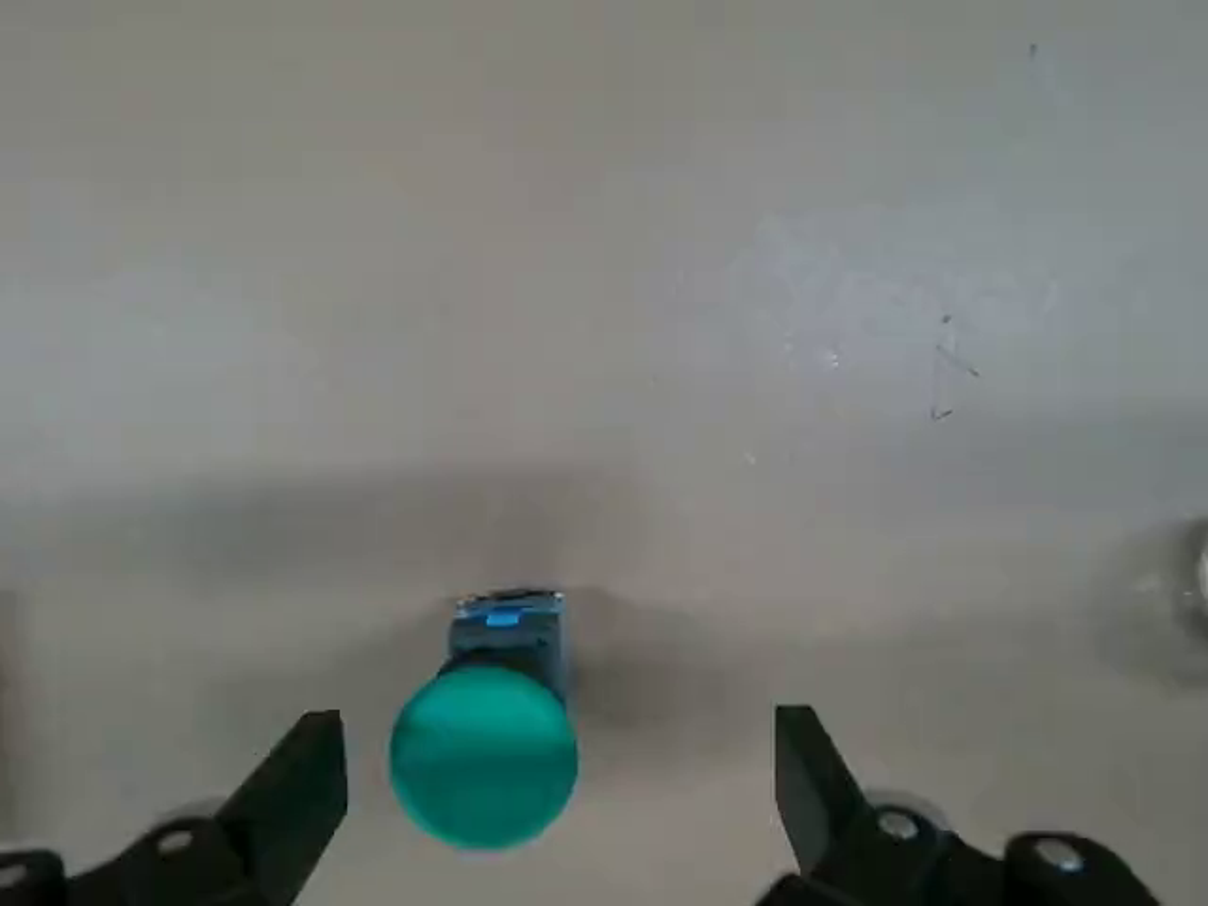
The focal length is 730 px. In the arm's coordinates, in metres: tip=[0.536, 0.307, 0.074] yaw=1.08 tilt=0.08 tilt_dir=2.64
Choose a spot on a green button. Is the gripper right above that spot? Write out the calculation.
Green button: at (484, 744)
Where the gripper would land: (566, 712)
Gap right in the image ≈ -0.017 m
Gap up in the image ≈ -0.004 m
Image right, in the arm's axes = (cos(yaw), sin(yaw)) = (cos(1.08), sin(1.08)) = (0.471, 0.882)
Image up, in the arm's axes = (-sin(yaw), cos(yaw)) = (-0.882, 0.471)
Move = gap right × image right + gap up × image up = -0.017 × (0.471, 0.882) + (-0.004) × (-0.882, 0.471) = (-0.004, -0.017) m
Goal = tip + move = (0.536, 0.307) + (-0.004, -0.017) = (0.532, 0.290) m
Length of the move = √((-0.004)² + (-0.017)²) = 0.017 m
Lined up (within 0.02 m)? 0.017 < 0.02, so yes
